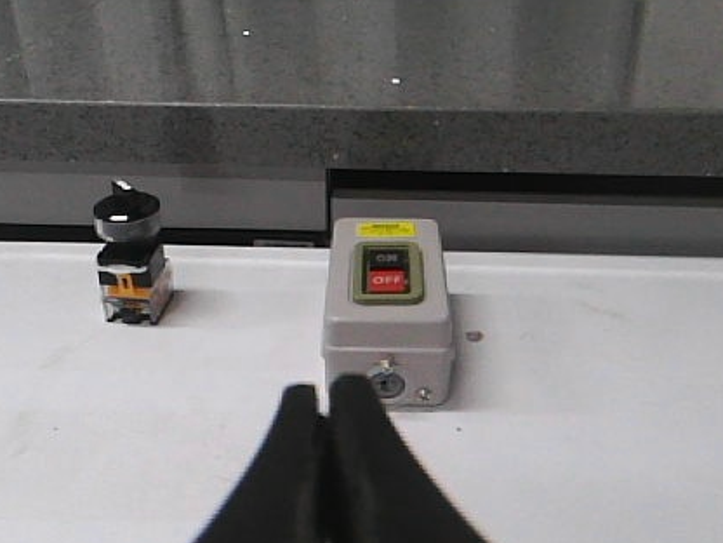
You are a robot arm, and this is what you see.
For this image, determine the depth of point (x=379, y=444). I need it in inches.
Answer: 3.7
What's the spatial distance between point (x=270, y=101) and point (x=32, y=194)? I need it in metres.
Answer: 0.168
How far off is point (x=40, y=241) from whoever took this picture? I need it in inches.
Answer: 21.5
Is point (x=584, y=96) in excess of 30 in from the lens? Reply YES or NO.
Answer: NO.
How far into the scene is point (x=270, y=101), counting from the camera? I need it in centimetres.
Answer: 49.4
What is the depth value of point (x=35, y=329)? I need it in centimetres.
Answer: 45.6
